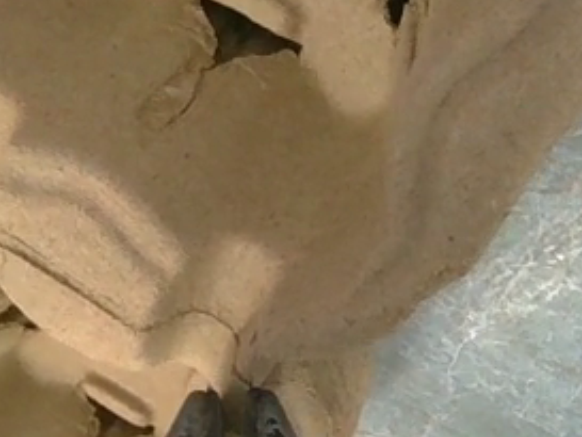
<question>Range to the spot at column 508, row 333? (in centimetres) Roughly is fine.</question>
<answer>Around 23 centimetres</answer>
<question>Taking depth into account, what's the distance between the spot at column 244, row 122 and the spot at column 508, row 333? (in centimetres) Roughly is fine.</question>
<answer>Around 11 centimetres</answer>
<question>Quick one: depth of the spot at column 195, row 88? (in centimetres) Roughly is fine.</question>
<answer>Around 15 centimetres</answer>
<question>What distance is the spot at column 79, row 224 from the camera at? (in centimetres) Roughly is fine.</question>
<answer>Around 14 centimetres</answer>
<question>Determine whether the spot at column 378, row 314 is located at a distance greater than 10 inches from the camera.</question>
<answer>No</answer>
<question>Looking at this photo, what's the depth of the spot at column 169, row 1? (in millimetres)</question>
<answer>Around 151 millimetres</answer>
